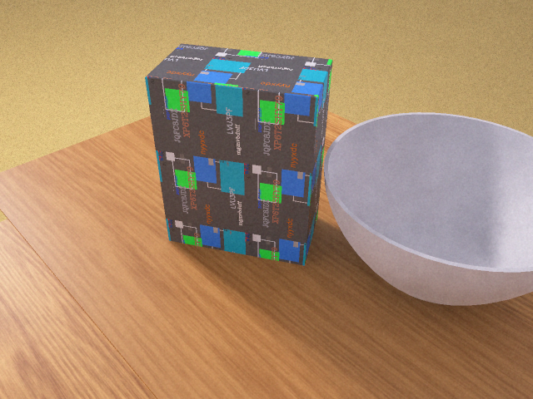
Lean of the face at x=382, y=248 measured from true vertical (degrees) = 9
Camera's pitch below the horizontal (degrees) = 38
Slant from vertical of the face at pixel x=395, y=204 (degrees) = 40
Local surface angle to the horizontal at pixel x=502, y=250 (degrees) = 47
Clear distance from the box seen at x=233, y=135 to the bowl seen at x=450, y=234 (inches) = 0.2
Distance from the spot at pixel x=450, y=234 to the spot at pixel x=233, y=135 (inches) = 10.7
